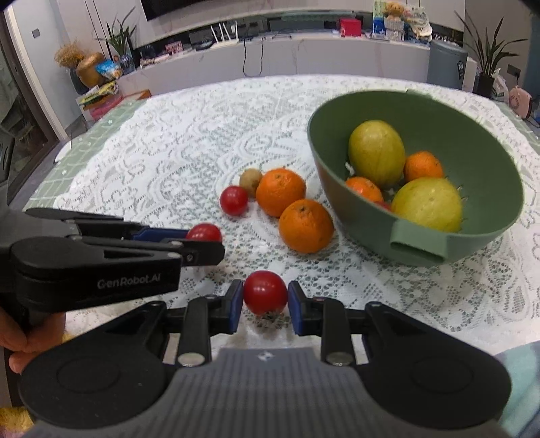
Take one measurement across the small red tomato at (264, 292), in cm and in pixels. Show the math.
True size: about 2.4 cm
Endpoints: (261, 270), (268, 311)
Size in pixels = sqrt((268 - 261)^2 + (311 - 270)^2) = 42 px
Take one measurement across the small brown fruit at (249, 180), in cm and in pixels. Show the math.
True size: about 2.4 cm
Endpoints: (246, 190), (254, 168)
Size in pixels = sqrt((254 - 246)^2 + (190 - 168)^2) = 23 px
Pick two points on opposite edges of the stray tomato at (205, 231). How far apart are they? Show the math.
True size: about 2.5 cm
Endpoints: (189, 230), (220, 233)
Size in pixels = sqrt((220 - 189)^2 + (233 - 230)^2) = 31 px
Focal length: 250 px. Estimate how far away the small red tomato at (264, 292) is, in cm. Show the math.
Depth = focal length * true size / size in pixels = 250 * 2.4 / 42 = 14.3 cm
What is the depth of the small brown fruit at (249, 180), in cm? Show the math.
Depth = focal length * true size / size in pixels = 250 * 2.4 / 23 = 26.1 cm
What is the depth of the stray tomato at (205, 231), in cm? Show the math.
Depth = focal length * true size / size in pixels = 250 * 2.5 / 31 = 20.2 cm
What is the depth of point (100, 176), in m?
0.358
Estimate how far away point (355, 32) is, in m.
1.211
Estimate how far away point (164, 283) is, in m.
0.114
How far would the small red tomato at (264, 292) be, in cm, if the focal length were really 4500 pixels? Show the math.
Depth = focal length * true size / size in pixels = 4500 * 2.4 / 42 = 257.1 cm
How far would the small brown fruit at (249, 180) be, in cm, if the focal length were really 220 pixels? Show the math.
Depth = focal length * true size / size in pixels = 220 * 2.4 / 23 = 23.0 cm
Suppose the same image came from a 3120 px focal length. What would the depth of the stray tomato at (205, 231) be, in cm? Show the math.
Depth = focal length * true size / size in pixels = 3120 * 2.5 / 31 = 251.6 cm
